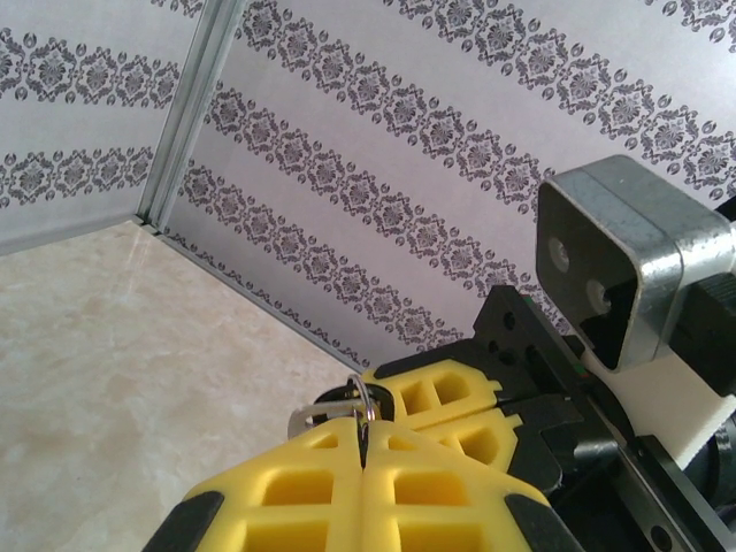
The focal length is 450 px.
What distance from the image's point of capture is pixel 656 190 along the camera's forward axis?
4.08 inches

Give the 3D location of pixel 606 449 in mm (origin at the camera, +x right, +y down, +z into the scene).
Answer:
(68, 47, 123)

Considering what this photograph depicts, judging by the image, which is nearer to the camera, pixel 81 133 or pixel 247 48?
pixel 81 133

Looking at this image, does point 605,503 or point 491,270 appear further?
point 491,270

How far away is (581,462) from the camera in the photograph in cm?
12.2

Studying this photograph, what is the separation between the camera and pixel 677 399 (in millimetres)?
120

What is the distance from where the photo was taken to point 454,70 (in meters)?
0.585

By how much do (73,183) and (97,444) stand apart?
14.76 inches

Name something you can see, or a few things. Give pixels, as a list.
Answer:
- keyring [366,401]

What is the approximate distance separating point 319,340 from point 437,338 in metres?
0.192

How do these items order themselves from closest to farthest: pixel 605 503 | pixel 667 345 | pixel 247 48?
pixel 667 345 < pixel 605 503 < pixel 247 48

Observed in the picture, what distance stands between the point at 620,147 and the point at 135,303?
633 millimetres

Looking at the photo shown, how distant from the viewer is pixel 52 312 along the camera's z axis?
48.2 centimetres

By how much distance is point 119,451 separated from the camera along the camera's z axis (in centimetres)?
39.7

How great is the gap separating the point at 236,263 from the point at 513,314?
0.669 metres

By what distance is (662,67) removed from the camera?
522mm

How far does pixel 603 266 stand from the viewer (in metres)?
0.105

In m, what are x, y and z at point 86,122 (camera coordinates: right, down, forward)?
(-0.344, -0.198, 0.563)
